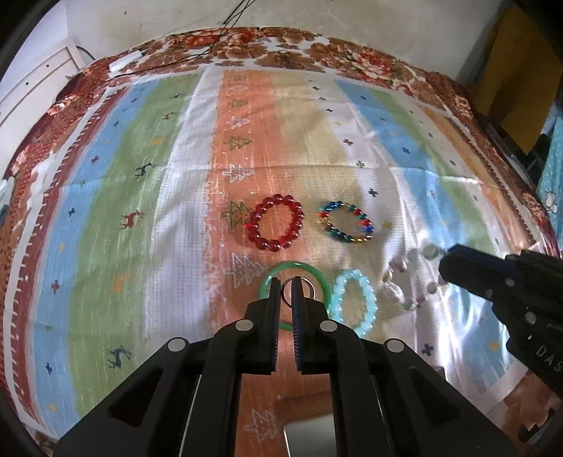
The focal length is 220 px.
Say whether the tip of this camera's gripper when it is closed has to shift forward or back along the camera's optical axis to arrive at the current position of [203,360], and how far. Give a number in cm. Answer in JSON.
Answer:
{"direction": "back", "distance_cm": 7.0}

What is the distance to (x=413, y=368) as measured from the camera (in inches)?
2.00

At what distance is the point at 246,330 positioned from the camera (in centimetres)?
7.5

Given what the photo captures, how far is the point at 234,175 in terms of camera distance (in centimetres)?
28.1

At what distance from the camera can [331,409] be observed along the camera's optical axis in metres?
0.156

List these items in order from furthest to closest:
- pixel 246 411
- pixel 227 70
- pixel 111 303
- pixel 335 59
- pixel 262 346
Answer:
pixel 335 59 > pixel 227 70 > pixel 111 303 > pixel 246 411 > pixel 262 346

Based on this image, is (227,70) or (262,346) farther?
(227,70)

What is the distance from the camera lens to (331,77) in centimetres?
53.2

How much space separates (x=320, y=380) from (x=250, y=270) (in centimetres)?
13.4

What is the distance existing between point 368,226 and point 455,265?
0.561 feet

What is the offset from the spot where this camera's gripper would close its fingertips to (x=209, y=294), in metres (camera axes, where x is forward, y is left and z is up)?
(0.068, 0.075, -0.027)

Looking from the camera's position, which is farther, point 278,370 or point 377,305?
point 377,305

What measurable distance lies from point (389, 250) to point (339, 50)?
0.827 metres

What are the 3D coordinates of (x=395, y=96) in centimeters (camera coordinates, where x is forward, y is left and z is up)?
(56.8, -37.9, 46.9)

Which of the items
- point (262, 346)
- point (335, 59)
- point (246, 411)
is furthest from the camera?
point (335, 59)

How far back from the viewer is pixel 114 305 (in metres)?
0.167

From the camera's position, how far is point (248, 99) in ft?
1.274

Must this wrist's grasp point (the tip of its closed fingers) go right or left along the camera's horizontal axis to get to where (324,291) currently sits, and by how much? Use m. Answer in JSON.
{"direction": "right", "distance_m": 0.041}

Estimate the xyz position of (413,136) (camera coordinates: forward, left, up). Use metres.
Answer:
(0.429, -0.317, 0.237)

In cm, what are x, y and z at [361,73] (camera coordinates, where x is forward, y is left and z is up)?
(60.7, -28.4, 58.7)

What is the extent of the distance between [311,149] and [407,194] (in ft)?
0.568

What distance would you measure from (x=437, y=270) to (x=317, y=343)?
27.4 cm

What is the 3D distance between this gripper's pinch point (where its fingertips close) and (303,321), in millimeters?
50

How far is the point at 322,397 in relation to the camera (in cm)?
16.2

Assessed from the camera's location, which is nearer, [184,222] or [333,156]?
[184,222]

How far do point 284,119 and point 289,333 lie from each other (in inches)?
13.83

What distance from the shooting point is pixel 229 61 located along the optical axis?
50.5 cm
